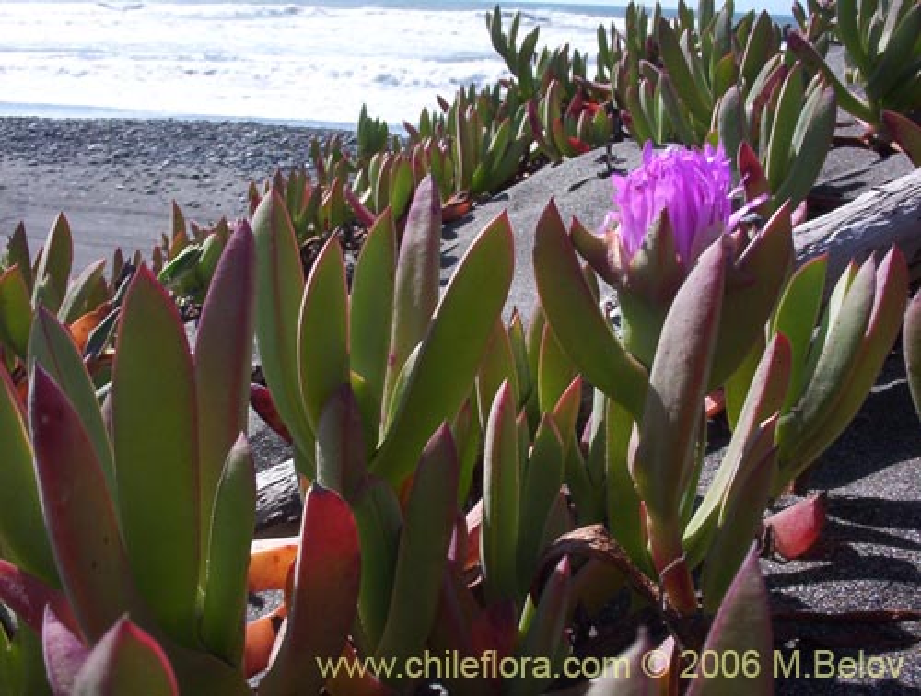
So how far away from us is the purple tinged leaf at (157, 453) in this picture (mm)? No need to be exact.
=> 378
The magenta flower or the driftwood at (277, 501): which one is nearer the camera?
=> magenta flower
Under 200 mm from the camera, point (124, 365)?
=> no
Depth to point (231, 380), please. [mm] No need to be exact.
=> 401
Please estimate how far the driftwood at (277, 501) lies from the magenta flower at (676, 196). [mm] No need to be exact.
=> 177
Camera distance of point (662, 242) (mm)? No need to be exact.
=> 423
